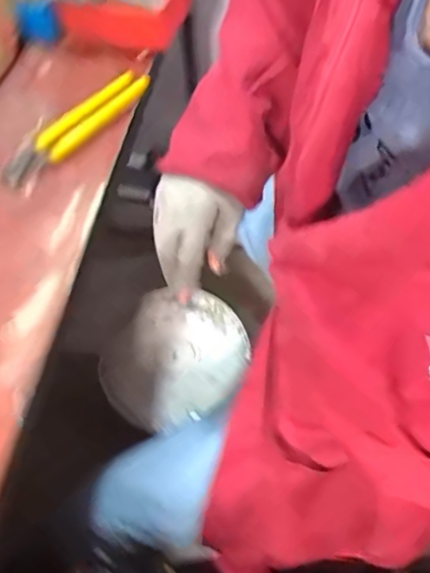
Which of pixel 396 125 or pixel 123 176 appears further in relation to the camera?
pixel 123 176

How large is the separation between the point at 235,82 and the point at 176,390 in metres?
0.50

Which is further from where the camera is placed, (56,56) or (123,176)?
(56,56)

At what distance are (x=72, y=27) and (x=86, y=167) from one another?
0.696ft

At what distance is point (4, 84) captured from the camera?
587 millimetres

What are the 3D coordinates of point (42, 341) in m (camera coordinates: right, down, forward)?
(-0.157, 0.050, 0.438)

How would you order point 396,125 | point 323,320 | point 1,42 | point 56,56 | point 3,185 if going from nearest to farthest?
point 396,125
point 323,320
point 3,185
point 56,56
point 1,42

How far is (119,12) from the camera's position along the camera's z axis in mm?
597

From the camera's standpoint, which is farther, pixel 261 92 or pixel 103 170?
pixel 103 170

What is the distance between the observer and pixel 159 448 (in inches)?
22.38

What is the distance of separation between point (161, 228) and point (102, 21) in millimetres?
344

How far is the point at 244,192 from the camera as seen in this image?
16.77 inches

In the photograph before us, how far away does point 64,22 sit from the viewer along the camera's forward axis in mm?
612

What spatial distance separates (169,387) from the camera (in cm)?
76.8

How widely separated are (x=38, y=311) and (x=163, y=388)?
363 mm

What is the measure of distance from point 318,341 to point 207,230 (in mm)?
159

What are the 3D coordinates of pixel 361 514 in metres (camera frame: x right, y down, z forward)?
(0.133, 0.208, 0.422)

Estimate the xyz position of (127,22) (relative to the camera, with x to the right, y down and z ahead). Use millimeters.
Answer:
(-108, -327, 604)

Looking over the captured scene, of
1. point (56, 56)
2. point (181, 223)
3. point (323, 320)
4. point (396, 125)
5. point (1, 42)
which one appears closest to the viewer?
point (396, 125)

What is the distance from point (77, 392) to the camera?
32.71 inches

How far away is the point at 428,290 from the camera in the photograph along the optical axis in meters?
0.19

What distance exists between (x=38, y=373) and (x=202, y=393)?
0.38 meters

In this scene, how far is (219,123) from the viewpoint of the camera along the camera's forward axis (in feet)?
1.37
